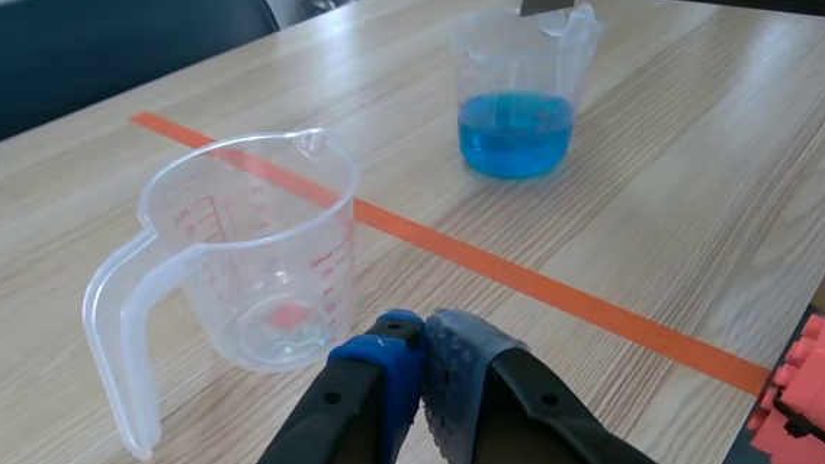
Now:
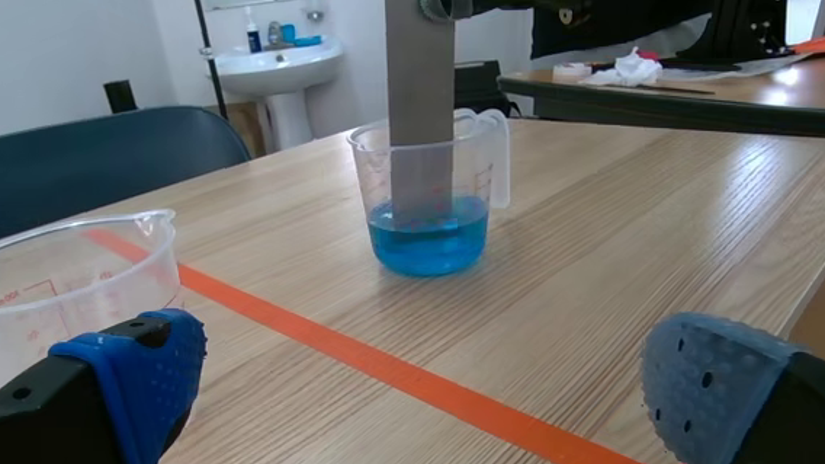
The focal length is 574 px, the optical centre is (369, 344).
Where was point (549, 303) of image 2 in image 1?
[635, 208]
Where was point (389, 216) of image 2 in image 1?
[488, 117]
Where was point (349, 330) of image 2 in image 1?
[457, 234]
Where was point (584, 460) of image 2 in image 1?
[695, 355]
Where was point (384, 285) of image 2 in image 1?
[475, 187]
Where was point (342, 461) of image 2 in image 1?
hidden
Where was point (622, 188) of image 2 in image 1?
[681, 80]
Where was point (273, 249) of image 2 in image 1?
[349, 143]
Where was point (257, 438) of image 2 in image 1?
hidden
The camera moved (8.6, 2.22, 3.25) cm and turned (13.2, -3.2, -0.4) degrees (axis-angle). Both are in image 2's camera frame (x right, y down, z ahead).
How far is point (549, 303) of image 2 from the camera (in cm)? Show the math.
In image 1: (635, 208)
Lens distortion: small
Without the rotation = (635, 208) rotated by (-13.2, 3.2, 0.4) degrees = (668, 343)
Disparity in x = 668 - 549 = 119 px
Pixels from centre = 668 - 369 = 299 px
Depth = (focal length * move right - pixels from centre * move ahead) / disparity = (574 * 8.6 - 299 * 3.25) / 119 = (4936.4 - 971.75) / 119 = 3964.65 / 119 = 33.3 cm
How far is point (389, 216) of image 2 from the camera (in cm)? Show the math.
In image 1: (488, 117)
Lens distortion: small
Without the rotation = (488, 117) rotated by (-13.2, 3.2, 0.4) degrees = (515, 259)
Disparity in x = 515 - 389 = 126 px
Pixels from centre = 515 - 369 = 146 px
Depth = (focal length * move right - pixels from centre * move ahead) / disparity = (574 * 8.6 - 146 * 3.25) / 126 = (4936.4 - 474.5) / 126 = 4461.9 / 126 = 35.4 cm
